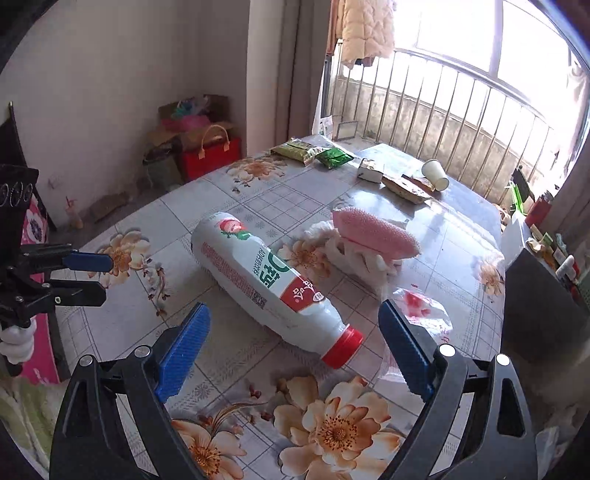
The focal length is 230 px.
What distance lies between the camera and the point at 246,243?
0.210 meters

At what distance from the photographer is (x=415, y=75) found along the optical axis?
1.314 metres

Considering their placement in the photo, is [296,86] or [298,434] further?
[296,86]

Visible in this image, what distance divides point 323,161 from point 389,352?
1.306 ft

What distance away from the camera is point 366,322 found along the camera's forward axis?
0.227 metres

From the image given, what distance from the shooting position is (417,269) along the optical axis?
0.285 metres

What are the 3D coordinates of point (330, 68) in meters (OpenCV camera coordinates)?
(0.282, -1.315, 1.310)

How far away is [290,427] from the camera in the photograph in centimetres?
14.8

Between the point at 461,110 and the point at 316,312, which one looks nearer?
the point at 316,312

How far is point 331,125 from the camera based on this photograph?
144.0 centimetres

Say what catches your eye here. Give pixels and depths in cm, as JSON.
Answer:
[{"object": "flat wrapper", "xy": [406, 186], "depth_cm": 41.3}, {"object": "white plastic bottle", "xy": [258, 273], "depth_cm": 19.3}, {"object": "paper cup", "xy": [435, 173], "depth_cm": 54.2}, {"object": "small carton", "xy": [371, 171], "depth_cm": 42.8}, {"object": "floral tablecloth", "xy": [229, 373], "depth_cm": 18.0}, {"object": "pink scrubber", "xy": [372, 232], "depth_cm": 22.8}]

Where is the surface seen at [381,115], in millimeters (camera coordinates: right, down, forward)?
(829, -1217, 1782)

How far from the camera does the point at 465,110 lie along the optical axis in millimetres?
1182

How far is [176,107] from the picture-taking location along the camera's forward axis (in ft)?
3.504

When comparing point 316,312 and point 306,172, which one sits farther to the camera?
point 306,172

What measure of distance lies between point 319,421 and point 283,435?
0.034m

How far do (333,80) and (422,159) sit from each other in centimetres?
114.9

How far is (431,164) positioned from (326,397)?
0.669 m
